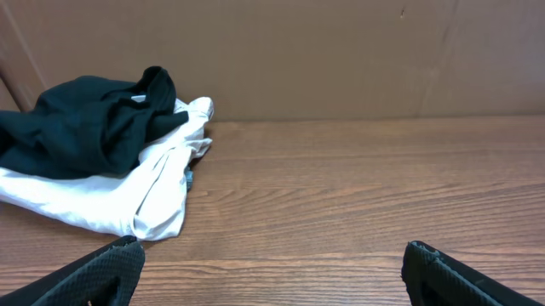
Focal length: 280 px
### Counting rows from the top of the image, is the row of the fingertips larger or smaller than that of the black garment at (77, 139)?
larger

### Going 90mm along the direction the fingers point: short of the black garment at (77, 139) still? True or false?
true

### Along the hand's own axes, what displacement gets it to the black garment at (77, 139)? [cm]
left 21.8cm; down 4.8cm; forward 20.9cm

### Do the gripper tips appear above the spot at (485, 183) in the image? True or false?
false

